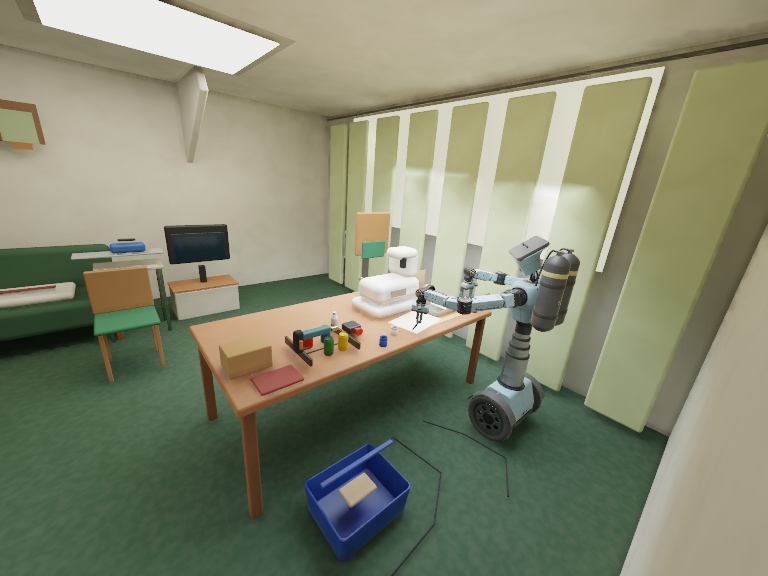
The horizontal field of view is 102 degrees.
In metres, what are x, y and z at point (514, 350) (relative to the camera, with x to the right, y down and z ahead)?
(0.922, 0.442, 2.189)

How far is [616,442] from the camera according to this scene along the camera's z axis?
232.9 cm

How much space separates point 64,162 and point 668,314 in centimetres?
576.3

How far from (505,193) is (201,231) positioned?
3408 millimetres

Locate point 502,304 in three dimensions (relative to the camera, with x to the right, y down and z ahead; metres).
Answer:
(0.726, 0.101, 1.899)

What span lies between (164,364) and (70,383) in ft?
2.101

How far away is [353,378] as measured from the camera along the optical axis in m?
2.856

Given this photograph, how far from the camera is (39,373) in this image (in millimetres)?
2617

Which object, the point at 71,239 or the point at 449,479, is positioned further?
the point at 71,239

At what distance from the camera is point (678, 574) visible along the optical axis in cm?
49.8

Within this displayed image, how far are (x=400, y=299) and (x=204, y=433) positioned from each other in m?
1.691

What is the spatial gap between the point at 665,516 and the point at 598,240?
196.6 cm

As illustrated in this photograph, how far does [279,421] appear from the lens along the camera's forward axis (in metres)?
2.294

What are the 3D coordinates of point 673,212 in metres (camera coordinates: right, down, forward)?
(1.888, -0.492, 2.020)

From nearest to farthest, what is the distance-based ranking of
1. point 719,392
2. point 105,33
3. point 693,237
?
point 719,392
point 693,237
point 105,33

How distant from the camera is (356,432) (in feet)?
7.365

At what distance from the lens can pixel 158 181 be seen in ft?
12.890

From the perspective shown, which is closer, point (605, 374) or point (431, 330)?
point (431, 330)

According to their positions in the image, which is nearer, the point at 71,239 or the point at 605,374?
the point at 605,374

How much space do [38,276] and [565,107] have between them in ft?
16.915

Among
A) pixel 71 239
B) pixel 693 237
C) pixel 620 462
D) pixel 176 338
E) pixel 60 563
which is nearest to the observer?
pixel 60 563

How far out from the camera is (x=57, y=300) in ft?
9.534

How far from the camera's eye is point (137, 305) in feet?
9.376
